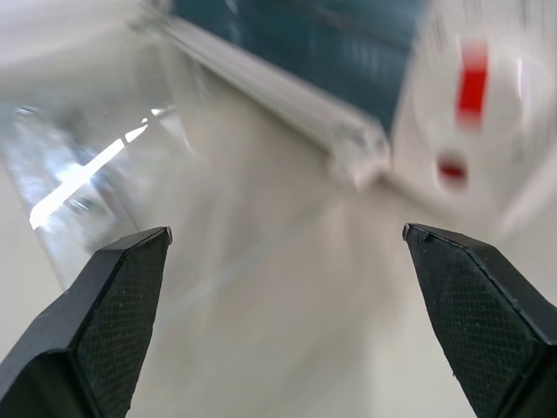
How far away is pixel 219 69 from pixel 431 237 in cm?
22.2

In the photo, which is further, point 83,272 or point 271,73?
point 271,73

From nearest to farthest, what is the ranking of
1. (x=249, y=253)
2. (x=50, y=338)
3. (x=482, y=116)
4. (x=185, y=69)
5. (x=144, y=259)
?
(x=50, y=338) → (x=144, y=259) → (x=482, y=116) → (x=249, y=253) → (x=185, y=69)

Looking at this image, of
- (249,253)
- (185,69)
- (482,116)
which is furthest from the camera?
(185,69)

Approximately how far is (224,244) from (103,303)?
116 mm

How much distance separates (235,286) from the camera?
16.0 centimetres

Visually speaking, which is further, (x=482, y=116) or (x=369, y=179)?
(x=369, y=179)

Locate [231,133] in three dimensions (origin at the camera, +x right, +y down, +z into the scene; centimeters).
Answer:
(-3.0, -5.3, 24.4)

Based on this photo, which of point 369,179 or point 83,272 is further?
point 369,179

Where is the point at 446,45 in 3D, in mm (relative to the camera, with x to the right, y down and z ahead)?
(65, -62, 129)

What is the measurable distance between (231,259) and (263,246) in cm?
1.8

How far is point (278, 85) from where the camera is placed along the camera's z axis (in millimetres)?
216

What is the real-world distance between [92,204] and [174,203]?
50mm

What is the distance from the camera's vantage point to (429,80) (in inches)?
5.45

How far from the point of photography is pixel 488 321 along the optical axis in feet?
0.22

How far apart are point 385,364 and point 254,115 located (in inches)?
7.50

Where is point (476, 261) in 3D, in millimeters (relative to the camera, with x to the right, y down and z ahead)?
(42, 11, 71)

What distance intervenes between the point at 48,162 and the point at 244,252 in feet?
0.52

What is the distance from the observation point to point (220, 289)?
0.521ft

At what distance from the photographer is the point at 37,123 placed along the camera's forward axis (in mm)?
266

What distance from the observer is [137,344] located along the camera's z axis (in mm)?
75

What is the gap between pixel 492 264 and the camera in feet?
0.23

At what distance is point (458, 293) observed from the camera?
0.08 m
